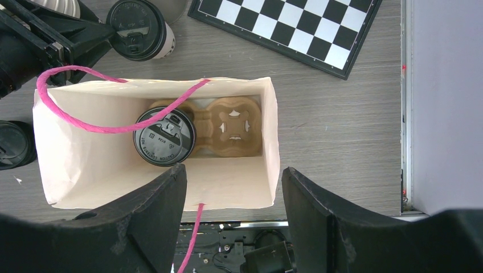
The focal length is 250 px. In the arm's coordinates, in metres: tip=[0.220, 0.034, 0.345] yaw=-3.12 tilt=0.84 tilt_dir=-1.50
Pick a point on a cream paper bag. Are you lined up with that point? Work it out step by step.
Cream paper bag: at (94, 169)
Where the gripper would land if it went straight down: (245, 142)
Error right in the picture ~ -0.172 m
Error up in the picture ~ -0.022 m
Picture right, in the arm's axes = (cos(yaw), sin(yaw)) = (cos(-3.12), sin(-3.12)) = (-1.000, -0.022)
Picture up, in the arm's axes = (-sin(yaw), cos(yaw)) = (0.022, -1.000)
Move = error right * picture right + error up * picture up = -0.172 * (-1.000, -0.022) + (-0.022) * (0.022, -1.000) = (0.172, 0.026) m
Target = tip + move = (0.220, 0.034) + (0.172, 0.026) = (0.392, 0.060) m
Distance to move = sqrt(0.172**2 + 0.026**2) = 0.174 m
Lined up (within 0.02 m)? 0.174 >= 0.02, so no
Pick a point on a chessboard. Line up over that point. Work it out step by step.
Chessboard: at (314, 30)
Where the gripper would land if it went straight down: (245, 142)
Error right in the picture ~ 0.124 m
Error up in the picture ~ 0.204 m
Picture right, in the arm's axes = (cos(yaw), sin(yaw)) = (cos(-3.12), sin(-3.12)) = (-1.000, -0.022)
Picture up, in the arm's axes = (-sin(yaw), cos(yaw)) = (0.022, -1.000)
Move = error right * picture right + error up * picture up = 0.124 * (-1.000, -0.022) + 0.204 * (0.022, -1.000) = (-0.120, -0.207) m
Target = tip + move = (0.220, 0.034) + (-0.120, -0.207) = (0.100, -0.173) m
Distance to move = sqrt((-0.120)**2 + (-0.207)**2) = 0.239 m
Lined up before the move (within 0.02 m)? 0.239 >= 0.02, so no
